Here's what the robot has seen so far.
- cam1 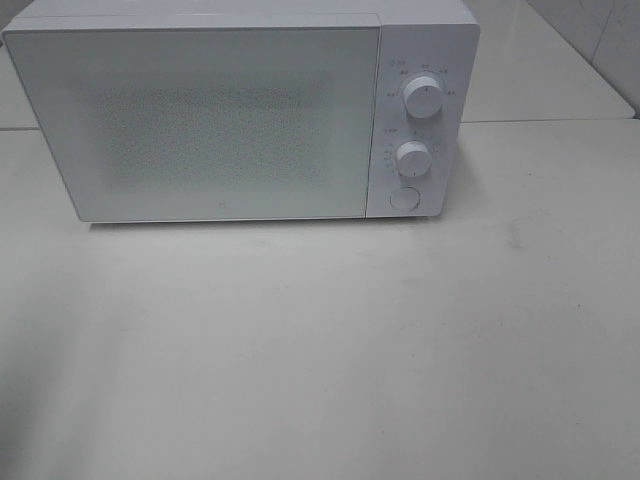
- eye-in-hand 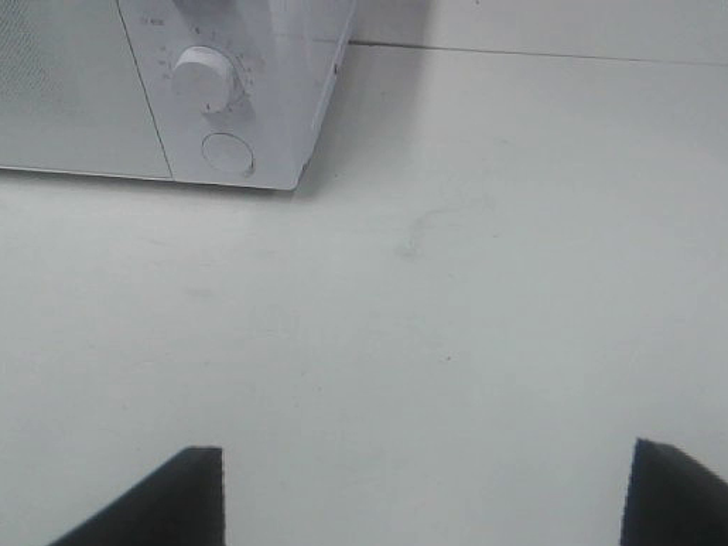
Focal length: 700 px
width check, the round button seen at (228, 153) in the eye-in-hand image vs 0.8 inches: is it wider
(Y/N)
Y
